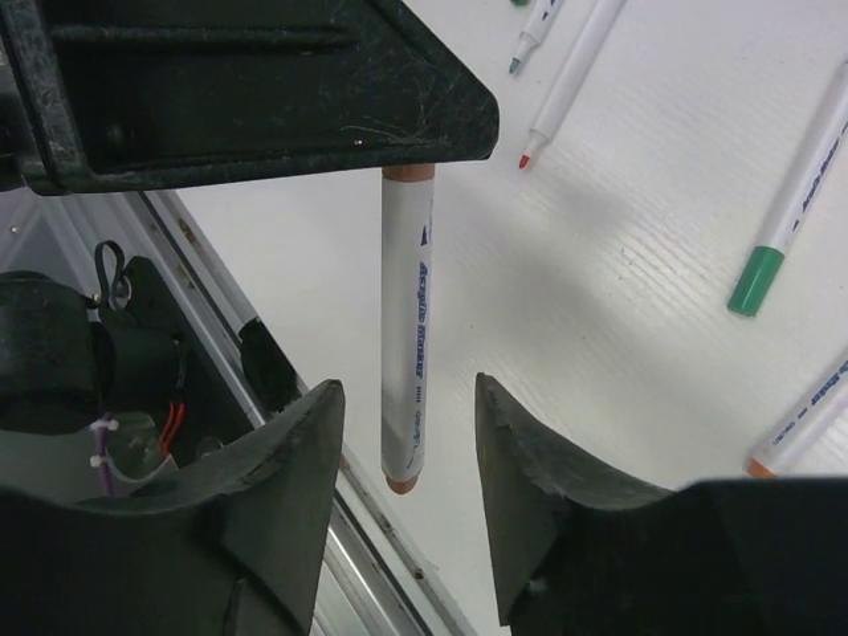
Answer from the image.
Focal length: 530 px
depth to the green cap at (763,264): 22.7 cm
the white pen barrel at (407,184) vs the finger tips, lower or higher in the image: higher
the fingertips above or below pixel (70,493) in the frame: above
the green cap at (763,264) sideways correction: right: 15.4 cm
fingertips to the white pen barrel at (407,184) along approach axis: 1.6 cm
